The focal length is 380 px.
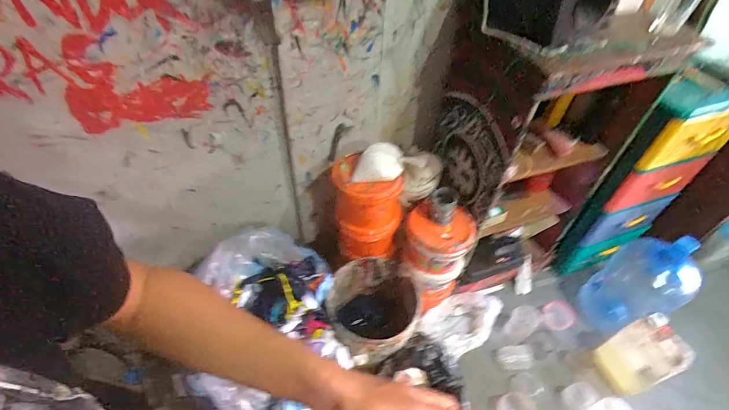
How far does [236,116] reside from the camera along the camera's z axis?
1093 mm

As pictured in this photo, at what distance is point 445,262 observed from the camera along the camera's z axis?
49.78 inches

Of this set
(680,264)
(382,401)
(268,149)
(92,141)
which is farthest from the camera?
(680,264)

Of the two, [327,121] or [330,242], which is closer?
[327,121]

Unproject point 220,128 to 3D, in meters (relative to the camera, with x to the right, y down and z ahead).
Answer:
(-0.421, -0.222, 1.095)

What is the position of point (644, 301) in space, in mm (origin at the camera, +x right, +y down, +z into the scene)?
(1055, 366, 1418)

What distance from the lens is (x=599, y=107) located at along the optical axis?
49.82 inches

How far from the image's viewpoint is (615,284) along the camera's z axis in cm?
148.9

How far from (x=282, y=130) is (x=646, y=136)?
1140 millimetres

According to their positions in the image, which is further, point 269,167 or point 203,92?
point 269,167

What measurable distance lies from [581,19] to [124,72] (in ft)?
3.55

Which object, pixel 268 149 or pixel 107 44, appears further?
pixel 268 149

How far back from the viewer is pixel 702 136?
3.917 ft

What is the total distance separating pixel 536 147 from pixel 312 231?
2.930ft

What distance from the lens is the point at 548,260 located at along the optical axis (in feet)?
5.55

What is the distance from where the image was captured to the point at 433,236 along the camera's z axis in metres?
1.26

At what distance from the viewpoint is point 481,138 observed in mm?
1199

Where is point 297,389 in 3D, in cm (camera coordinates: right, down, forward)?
(-6.2, 16.9, 34.5)

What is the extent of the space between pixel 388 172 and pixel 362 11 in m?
0.44

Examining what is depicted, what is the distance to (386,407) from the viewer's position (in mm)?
325

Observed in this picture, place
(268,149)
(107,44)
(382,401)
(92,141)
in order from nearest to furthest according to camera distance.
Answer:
(382,401) → (107,44) → (92,141) → (268,149)

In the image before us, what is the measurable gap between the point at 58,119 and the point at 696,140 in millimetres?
1836

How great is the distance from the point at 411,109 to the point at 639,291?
3.666 feet
